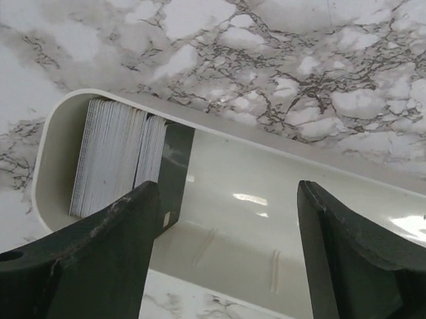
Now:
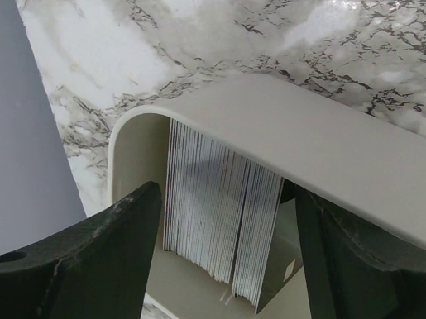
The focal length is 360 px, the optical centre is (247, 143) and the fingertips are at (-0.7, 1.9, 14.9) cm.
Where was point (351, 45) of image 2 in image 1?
[194, 76]
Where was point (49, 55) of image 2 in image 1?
out of view
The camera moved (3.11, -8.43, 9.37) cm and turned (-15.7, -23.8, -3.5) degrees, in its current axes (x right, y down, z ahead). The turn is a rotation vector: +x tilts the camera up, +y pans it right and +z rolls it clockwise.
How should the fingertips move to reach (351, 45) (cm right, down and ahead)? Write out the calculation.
Match in image 1: (194, 76)
Lens distortion: small
Corrected for the turn = (194, 76) rotated by (15.7, 23.8, 3.5) degrees = (358, -38)
Parallax in y = -38 - 45 = -83 px
Pixels from centre = -38 - 143 = -181 px
Depth = (focal length * move down - pixels from centre * move ahead) / parallax = (360 * (-8.43) - (-181) * 9.37) / (-83) = (-3034.8 - (-1695.97)) / (-83) = -1338.83 / (-83) = 16.1 cm
Right of the camera = (x - centre x) * depth / focal length = (351 - 247) * 16.1 / 360 = 4.7 cm
Down from the camera = (y - centre y) * depth / focal length = (45 - 143) * 16.1 / 360 = -4.4 cm
From the fingertips = (right, down, depth) - fingertips = (4.7, -4.4, 16.1) - (-0.7, 1.9, 14.9) = (5.4, -6.3, 1.2) cm
Is that point where the fingertips would close? no
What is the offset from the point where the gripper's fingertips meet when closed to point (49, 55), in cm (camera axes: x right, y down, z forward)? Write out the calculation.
Match in image 1: out of view, so can't triangulate
Estimated depth: about 27.9 cm
Right of the camera: about -15.6 cm
Down from the camera: about -6.9 cm
From the fingertips = (right, down, depth) - fingertips = (-15.6, -6.9, 27.9) - (-0.7, 1.9, 14.9) = (-14.9, -8.8, 13.0) cm
Is that point where the fingertips would close? no
